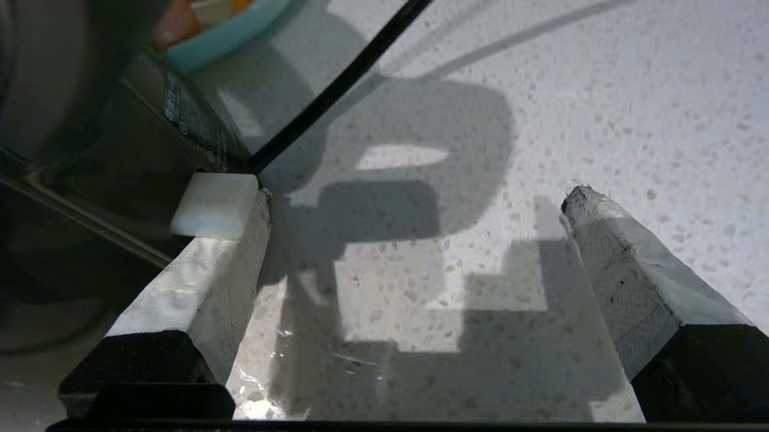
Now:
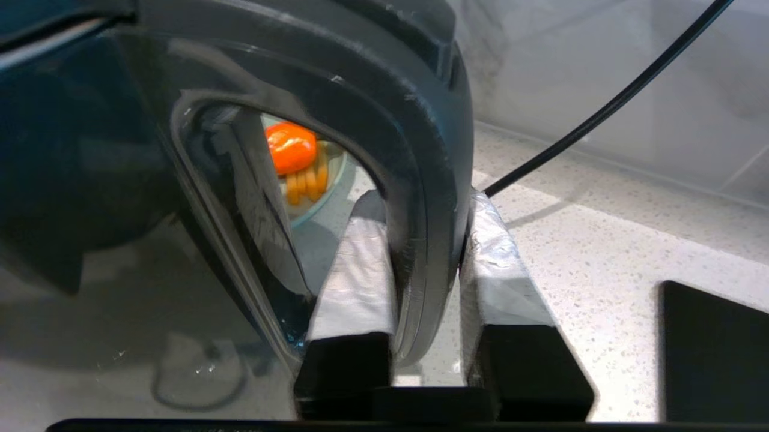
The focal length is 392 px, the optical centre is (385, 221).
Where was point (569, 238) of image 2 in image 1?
[710, 29]
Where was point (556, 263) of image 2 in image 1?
[684, 71]
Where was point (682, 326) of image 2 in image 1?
out of view
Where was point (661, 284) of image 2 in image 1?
out of view
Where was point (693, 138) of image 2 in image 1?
out of view
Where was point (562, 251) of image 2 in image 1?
[694, 52]
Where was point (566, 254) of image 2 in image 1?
[703, 55]
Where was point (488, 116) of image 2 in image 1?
out of view
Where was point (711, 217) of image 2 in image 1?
out of view
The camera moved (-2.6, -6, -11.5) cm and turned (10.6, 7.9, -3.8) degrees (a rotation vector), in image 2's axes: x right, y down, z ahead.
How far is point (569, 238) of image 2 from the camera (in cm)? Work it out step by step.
Same point in image 1: (710, 29)
Lens distortion: small
Without the rotation = (710, 29) rotated by (-10.6, -7.9, 3.8) degrees = (620, 142)
Parallax in y = 142 - 238 = -96 px
Pixels from centre = 142 - 221 = -79 px
Depth = (focal length * move down - pixels from centre * move ahead) / parallax = (392 * (-6) - (-79) * (-11.5)) / (-96) = (-2352 - 908.5) / (-96) = -3260.5 / (-96) = 34.0 cm
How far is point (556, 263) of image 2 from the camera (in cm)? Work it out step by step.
Same point in image 1: (684, 71)
Lens distortion: small
Without the rotation = (684, 71) rotated by (-10.6, -7.9, 3.8) degrees = (601, 174)
Parallax in y = 174 - 263 = -89 px
Pixels from centre = 174 - 221 = -47 px
Depth = (focal length * move down - pixels from centre * move ahead) / parallax = (392 * (-6) - (-47) * (-11.5)) / (-89) = (-2352 - 540.5) / (-89) = -2892.5 / (-89) = 32.5 cm
